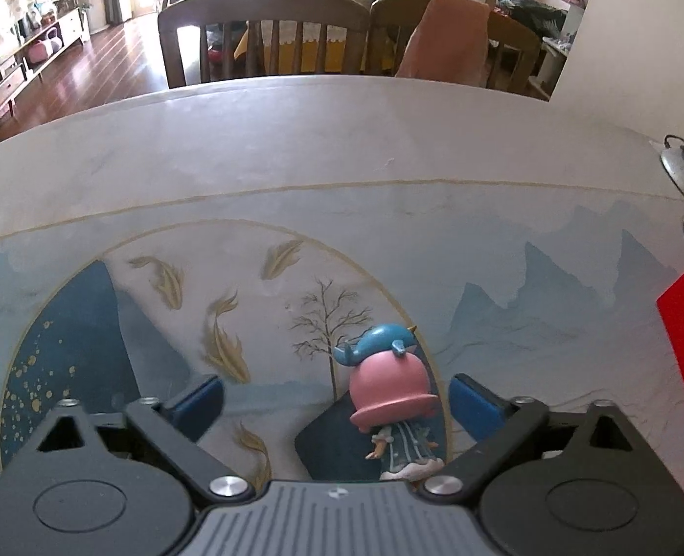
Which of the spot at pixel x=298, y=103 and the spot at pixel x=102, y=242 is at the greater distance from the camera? The spot at pixel x=298, y=103
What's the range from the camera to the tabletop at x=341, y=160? Approx. 25.7 centimeters
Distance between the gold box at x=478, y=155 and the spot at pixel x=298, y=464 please Not in the image
